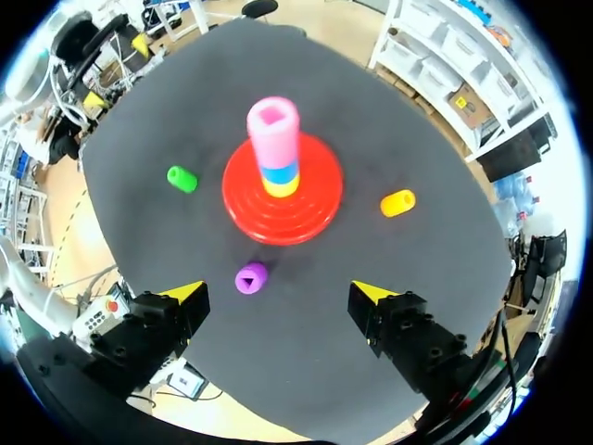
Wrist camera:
From where the picture was taken, the spot at <184, 196> is about 28.9 cm away.
Of the spot at <306, 340> and the spot at <360, 74>, the lower depth value goes to the spot at <306, 340>.
Of the spot at <225, 200> and the spot at <384, 309>, the one farther from the camera is the spot at <225, 200>.
Looking through the camera, the spot at <387, 105> is about 30.5 cm away.
